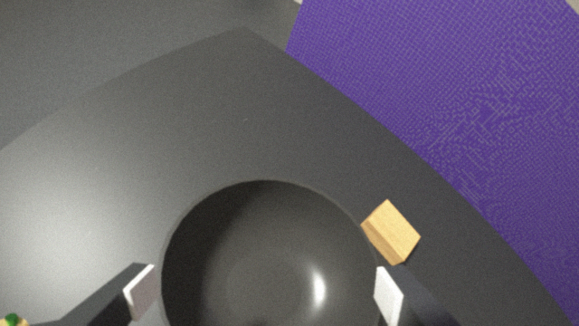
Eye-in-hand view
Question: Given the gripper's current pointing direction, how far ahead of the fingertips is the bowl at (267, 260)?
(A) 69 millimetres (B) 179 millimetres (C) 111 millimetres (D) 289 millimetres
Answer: C

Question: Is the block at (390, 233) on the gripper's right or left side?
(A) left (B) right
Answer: B

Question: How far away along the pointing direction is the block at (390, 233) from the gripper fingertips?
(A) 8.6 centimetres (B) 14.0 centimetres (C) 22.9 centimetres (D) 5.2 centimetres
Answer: B

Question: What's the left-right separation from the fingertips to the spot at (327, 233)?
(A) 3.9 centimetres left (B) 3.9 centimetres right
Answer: B

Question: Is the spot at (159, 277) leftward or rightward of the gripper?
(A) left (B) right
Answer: A

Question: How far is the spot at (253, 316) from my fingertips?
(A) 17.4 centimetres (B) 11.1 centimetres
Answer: B

